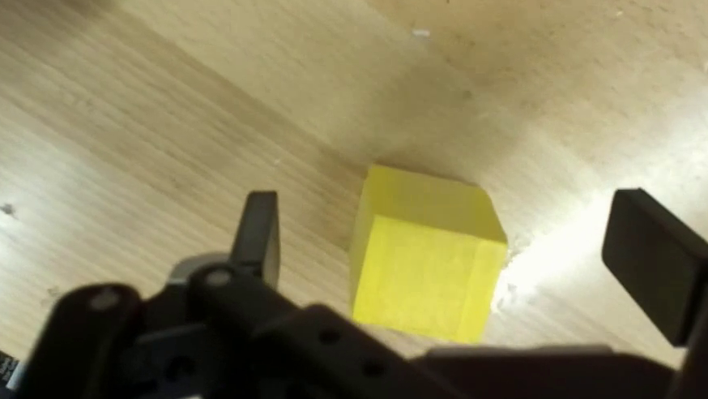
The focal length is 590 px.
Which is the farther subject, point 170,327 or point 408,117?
point 408,117

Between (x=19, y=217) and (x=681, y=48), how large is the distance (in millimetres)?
221

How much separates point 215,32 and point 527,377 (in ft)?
0.45

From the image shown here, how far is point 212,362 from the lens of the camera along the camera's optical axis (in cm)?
11.6

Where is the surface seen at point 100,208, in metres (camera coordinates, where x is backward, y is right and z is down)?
(-0.195, -0.083, 0.003)

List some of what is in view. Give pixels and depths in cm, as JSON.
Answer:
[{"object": "wooden counter", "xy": [193, 41], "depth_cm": 18.1}, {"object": "yellow block", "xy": [426, 276], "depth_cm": 15.8}]

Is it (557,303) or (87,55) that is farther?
(557,303)

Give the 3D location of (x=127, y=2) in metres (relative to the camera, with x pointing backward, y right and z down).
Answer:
(-0.177, -0.068, -0.059)

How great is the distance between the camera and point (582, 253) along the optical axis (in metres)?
0.21

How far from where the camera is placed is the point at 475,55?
187 mm

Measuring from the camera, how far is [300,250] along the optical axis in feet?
0.66

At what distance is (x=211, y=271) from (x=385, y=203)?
64 millimetres

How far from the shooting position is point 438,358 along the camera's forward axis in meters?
0.09

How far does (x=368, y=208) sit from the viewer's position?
16.4 centimetres

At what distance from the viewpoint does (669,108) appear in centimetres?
19.5

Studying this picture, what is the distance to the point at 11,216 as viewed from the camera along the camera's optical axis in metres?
0.19

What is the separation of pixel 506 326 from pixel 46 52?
0.18 metres
